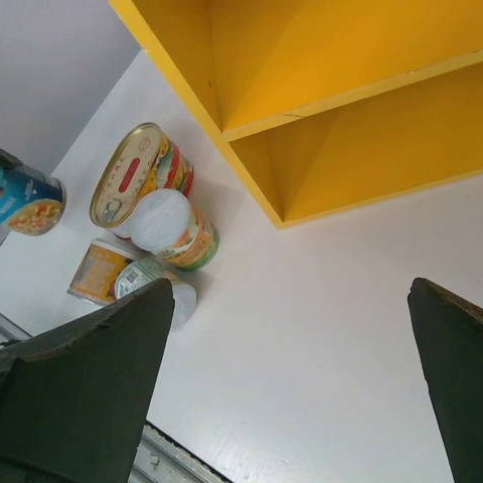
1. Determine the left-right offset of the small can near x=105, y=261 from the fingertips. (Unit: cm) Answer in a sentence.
In the left-right direction, the small can near x=105, y=261 is displaced from the claw by 22.5 cm left.
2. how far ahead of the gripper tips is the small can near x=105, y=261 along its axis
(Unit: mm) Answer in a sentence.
The gripper's remaining advance to be level with the small can near x=105, y=261 is 197 mm.
